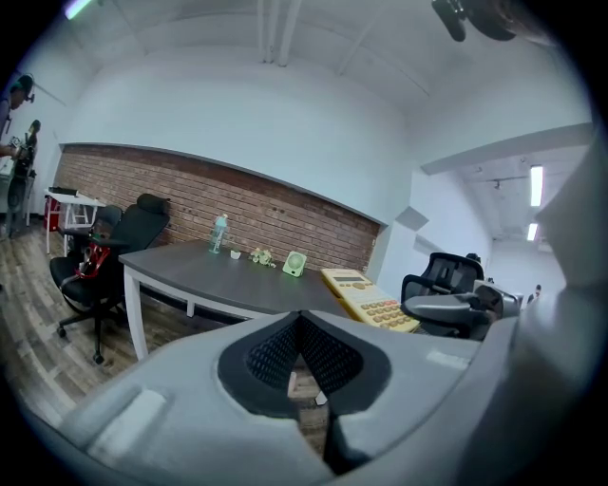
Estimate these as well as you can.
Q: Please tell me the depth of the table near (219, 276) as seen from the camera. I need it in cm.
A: 59.4 cm from the camera.
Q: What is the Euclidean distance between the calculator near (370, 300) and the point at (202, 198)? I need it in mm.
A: Close to 1431 mm.
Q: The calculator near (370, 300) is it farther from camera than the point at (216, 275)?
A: No
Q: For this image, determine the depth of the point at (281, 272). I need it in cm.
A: Estimated at 97.2 cm.
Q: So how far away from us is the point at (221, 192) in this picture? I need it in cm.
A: It's roughly 113.4 cm from the lens.
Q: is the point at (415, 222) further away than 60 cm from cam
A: Yes
